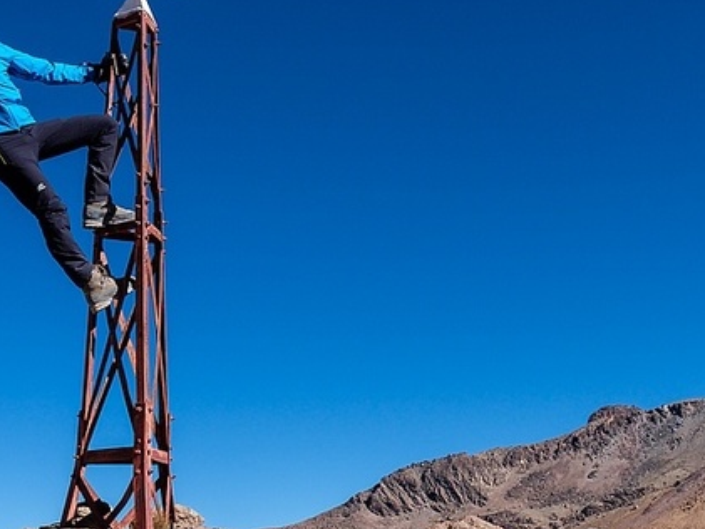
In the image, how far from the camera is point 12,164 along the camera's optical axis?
382 inches

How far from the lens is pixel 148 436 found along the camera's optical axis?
11330 mm

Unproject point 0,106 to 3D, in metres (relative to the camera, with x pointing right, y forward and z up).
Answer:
(-2.76, 9.56, 1.24)

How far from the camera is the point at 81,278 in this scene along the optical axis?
10504 mm

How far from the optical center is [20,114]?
9.75m

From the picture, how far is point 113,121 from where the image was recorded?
10629 mm

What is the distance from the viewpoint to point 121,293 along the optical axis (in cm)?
1159

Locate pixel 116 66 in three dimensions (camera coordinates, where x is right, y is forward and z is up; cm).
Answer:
(-227, 1165, 192)

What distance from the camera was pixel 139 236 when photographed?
37.8 ft

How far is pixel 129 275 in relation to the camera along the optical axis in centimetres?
1171

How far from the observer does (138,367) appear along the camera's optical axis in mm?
11361
